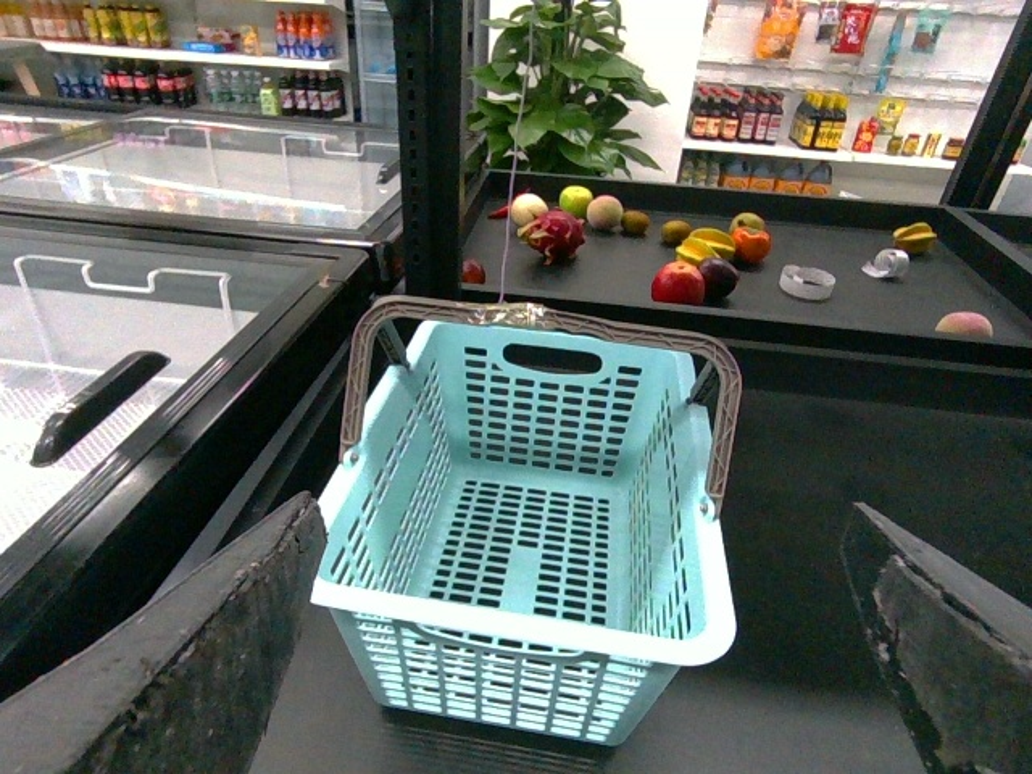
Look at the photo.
- Guess how far the red apple @ 679,282 is from the lens.
- ~118 centimeters.
- Quick check: the basket wider than 50 centimeters? True or false?
- False.
- The basket @ 524,565 and the red apple @ 679,282: distance?
- ~70 centimeters.
